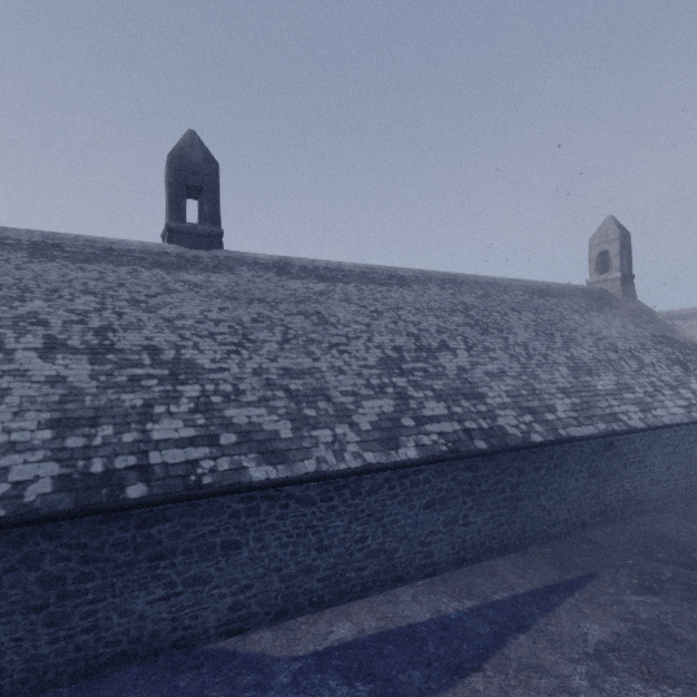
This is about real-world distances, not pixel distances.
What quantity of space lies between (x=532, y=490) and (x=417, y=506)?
12.8ft

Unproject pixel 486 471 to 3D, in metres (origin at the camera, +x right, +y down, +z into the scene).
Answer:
(3.51, 3.18, 10.70)

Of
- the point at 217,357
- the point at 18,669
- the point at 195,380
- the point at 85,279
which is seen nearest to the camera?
the point at 18,669

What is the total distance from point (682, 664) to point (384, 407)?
6.90 metres

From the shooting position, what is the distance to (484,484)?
10.6 metres

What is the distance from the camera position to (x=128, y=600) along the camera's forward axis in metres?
6.59

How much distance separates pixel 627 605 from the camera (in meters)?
8.64

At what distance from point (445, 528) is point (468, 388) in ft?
13.5

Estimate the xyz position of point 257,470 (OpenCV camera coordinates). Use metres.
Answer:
(-1.77, 2.37, 7.82)

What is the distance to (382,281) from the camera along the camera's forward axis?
54.6ft

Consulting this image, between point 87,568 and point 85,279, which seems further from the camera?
point 85,279

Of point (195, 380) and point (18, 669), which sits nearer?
point (18, 669)

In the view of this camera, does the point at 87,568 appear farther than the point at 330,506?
No

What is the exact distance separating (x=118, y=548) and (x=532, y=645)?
24.4 feet

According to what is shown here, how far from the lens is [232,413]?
344 inches

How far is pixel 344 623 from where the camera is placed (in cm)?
786

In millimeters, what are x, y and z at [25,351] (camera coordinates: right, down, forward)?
(-6736, 65, 8206)

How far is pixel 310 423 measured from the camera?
926 cm

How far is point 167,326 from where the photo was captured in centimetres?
1036

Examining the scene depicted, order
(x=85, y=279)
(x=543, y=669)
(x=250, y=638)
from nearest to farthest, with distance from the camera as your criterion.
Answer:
(x=543, y=669)
(x=250, y=638)
(x=85, y=279)

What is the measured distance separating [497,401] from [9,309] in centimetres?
1270

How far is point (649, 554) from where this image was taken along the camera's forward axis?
11.0m

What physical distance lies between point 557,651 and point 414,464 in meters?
4.05
